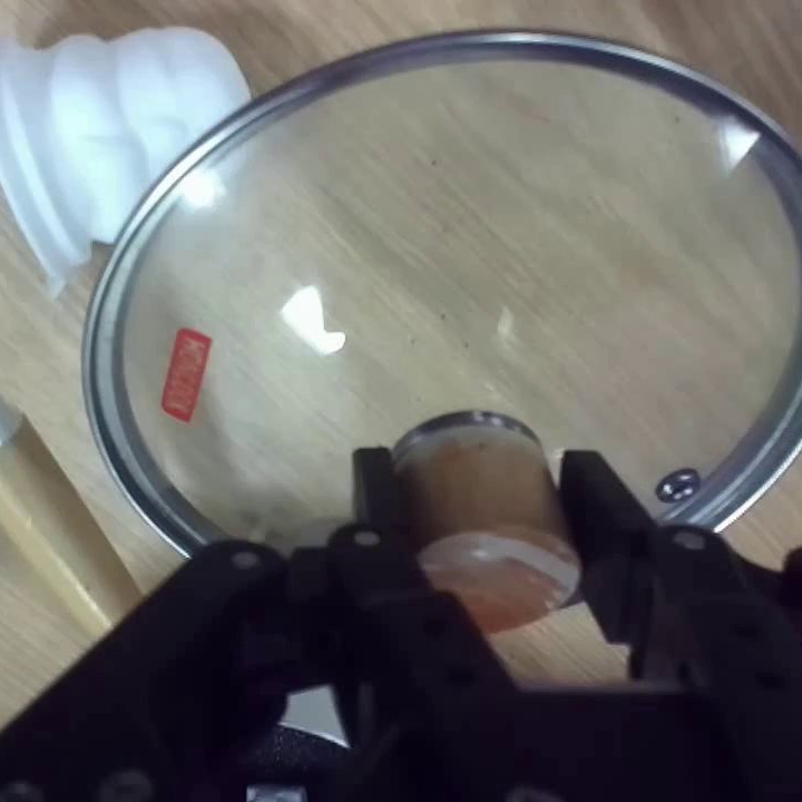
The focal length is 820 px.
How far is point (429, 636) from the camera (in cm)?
9.5
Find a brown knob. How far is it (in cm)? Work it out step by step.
Pixel: (481, 501)
Edge pixels: (453, 414), (518, 626)
Apparent size = √((518 − 453)² + (626 − 414)²) = 222 px
Actual size ≈ 4.5 cm
Depth = focal length × actual size ÷ apparent size = 820 × 4.5 ÷ 222 = 16.6 cm
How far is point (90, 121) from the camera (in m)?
0.232
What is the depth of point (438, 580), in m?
0.156
